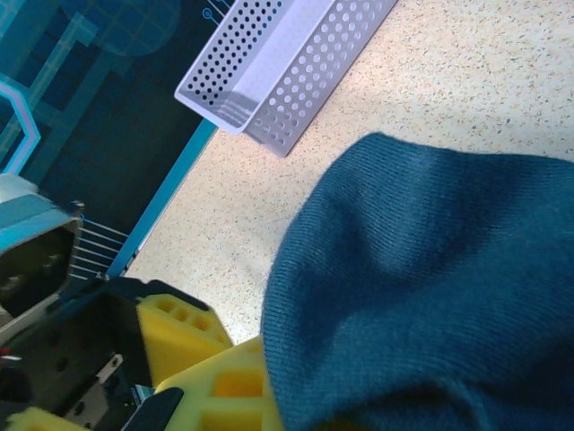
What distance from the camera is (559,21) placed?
30.4 cm

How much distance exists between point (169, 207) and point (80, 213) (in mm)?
472

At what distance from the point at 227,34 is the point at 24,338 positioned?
0.557 m

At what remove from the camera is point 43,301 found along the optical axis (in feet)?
0.510

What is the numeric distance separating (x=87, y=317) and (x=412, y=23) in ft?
1.459

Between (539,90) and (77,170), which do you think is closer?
(539,90)

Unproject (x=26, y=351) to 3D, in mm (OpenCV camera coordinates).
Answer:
(-110, 56, 146)

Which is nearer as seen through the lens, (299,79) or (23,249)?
(23,249)

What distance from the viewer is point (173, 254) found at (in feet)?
1.775

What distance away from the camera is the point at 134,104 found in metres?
0.603

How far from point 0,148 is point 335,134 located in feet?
1.643

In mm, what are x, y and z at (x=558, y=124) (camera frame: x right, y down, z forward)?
(212, -74, 273)

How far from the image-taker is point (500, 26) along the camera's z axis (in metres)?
0.339

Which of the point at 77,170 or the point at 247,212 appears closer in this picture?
the point at 247,212

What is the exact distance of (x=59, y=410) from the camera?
0.164 m

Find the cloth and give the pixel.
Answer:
[430, 297]

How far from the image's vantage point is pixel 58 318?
0.166 metres

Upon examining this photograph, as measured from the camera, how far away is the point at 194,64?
0.574 meters
